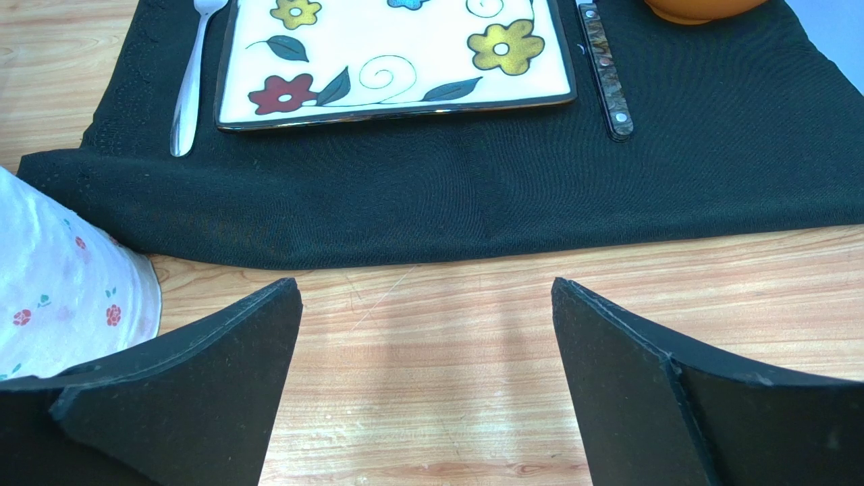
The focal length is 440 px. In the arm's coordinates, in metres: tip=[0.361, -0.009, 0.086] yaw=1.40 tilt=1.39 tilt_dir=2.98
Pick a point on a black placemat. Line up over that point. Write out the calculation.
Black placemat: at (433, 187)
Spot straight below the gripper: (432, 347)
Error right in the image ~ 0.001 m
Error up in the image ~ 0.080 m
Image right, in the arm's axes = (cos(yaw), sin(yaw)) = (cos(1.40), sin(1.40)) = (0.170, 0.985)
Image up, in the arm's axes = (-sin(yaw), cos(yaw)) = (-0.985, 0.170)
Move = error right * image right + error up * image up = 0.001 * (0.170, 0.985) + 0.080 * (-0.985, 0.170) = (-0.079, 0.015) m
Target = tip + move = (0.361, -0.009) + (-0.079, 0.015) = (0.282, 0.006) m
Length of the move = sqrt((-0.079)**2 + 0.015**2) = 0.080 m
Lined up before moving (within 0.02 m)? 0.080 >= 0.02, so no
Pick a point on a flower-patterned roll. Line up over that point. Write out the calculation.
Flower-patterned roll: at (79, 284)
Spot straight below the gripper: (432, 347)
Error right in the image ~ -0.140 m
Error up in the image ~ 0.010 m
Image right, in the arm's axes = (cos(yaw), sin(yaw)) = (cos(1.40), sin(1.40)) = (0.170, 0.985)
Image up, in the arm's axes = (-sin(yaw), cos(yaw)) = (-0.985, 0.170)
Move = error right * image right + error up * image up = -0.140 * (0.170, 0.985) + 0.010 * (-0.985, 0.170) = (-0.034, -0.136) m
Target = tip + move = (0.361, -0.009) + (-0.034, -0.136) = (0.327, -0.145) m
Length of the move = sqrt((-0.034)**2 + (-0.136)**2) = 0.140 m
Lined up before moving (within 0.02 m)? 0.140 >= 0.02, so no
